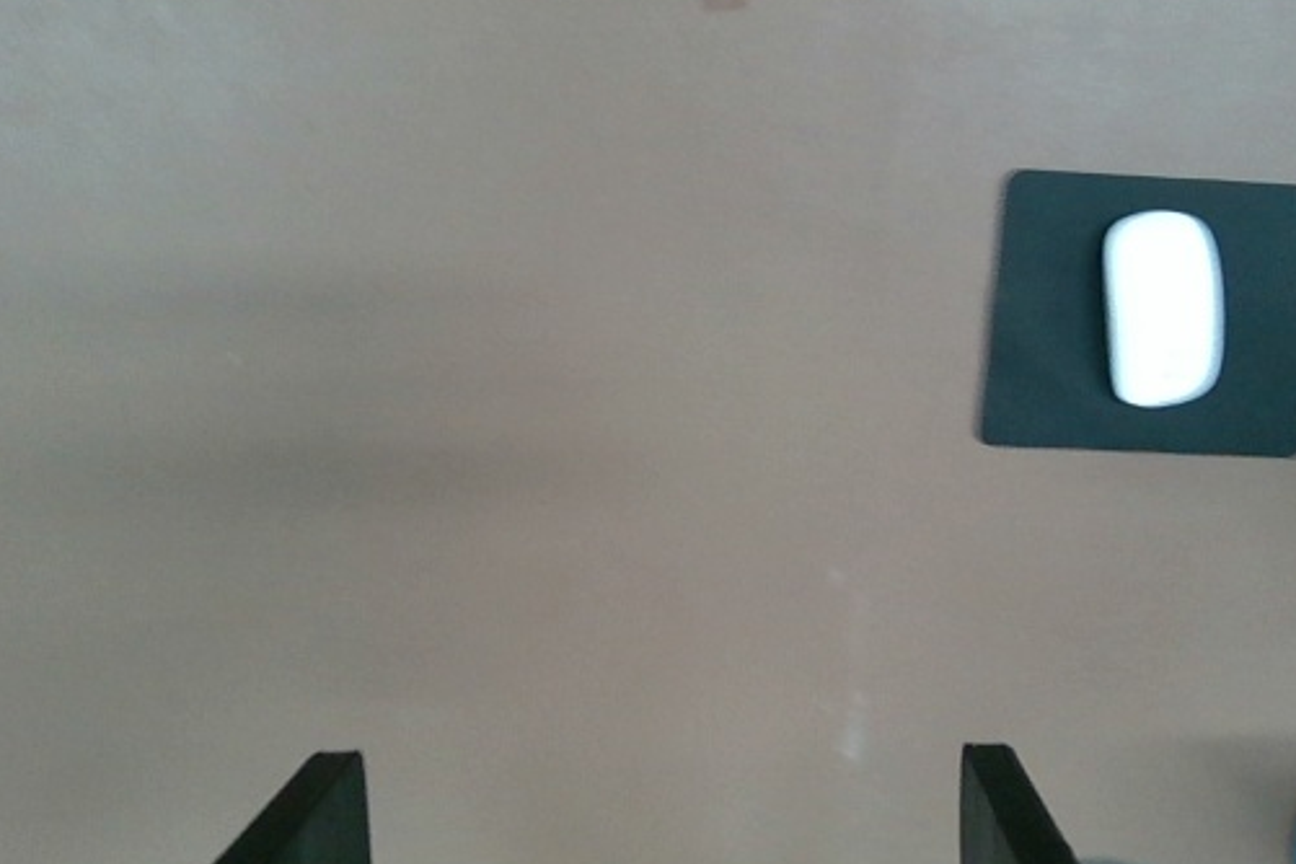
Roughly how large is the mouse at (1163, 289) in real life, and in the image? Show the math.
True span ≈ 11.1 cm
Opposite edges: (1159, 210), (1170, 403)
Span in pixels = sqrt((1170 - 1159)^2 + (403 - 210)^2) = 193 px
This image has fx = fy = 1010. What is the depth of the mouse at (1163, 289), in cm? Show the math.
Depth = focal length * true span / span in pixels = 1010 * 11.1 / 193 = 58.1 cm
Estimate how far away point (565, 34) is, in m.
0.53
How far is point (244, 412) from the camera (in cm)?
57.4
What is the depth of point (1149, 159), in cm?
55.7
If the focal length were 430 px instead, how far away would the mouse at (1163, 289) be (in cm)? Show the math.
Depth = focal length * true span / span in pixels = 430 * 11.1 / 193 = 24.7 cm
